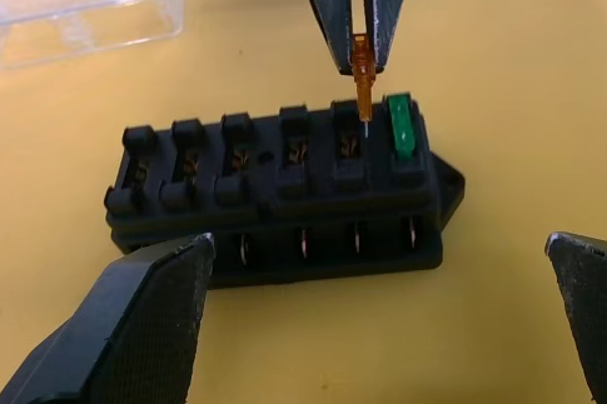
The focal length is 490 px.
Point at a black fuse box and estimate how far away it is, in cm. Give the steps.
Position in the image: (304, 198)
Edges: (107, 212), (462, 177)
Span in the image = sqrt((462 - 107)^2 + (212 - 177)^2) = 357 px
True span ≈ 10.5 cm
Depth = focal length * true span / span in the image = 490 * 10.5 / 357 = 14.4 cm
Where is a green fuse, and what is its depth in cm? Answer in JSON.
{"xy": [397, 103], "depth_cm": 13.9}
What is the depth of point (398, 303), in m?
0.14
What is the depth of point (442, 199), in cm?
14.7
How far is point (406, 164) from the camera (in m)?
0.13
